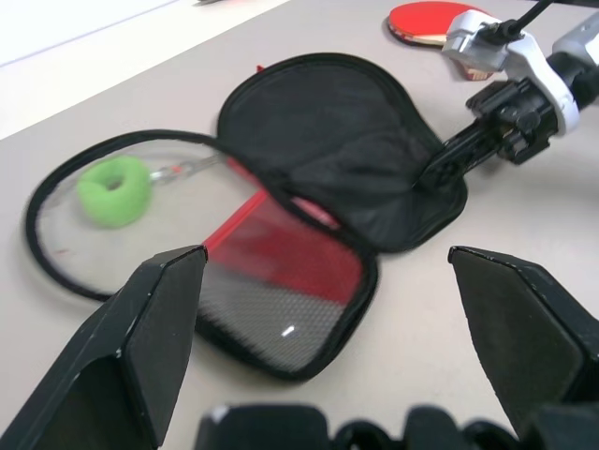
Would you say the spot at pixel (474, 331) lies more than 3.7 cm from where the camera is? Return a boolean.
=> true
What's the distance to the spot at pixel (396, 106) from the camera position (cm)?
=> I'd say 39.3 cm.
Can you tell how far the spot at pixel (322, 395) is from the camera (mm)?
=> I'd estimate 225 mm.
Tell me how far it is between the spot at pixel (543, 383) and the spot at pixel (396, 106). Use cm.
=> It comes to 36.7 cm.
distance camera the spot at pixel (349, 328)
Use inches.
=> 9.8 in or so.
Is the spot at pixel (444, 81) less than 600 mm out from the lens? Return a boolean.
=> true
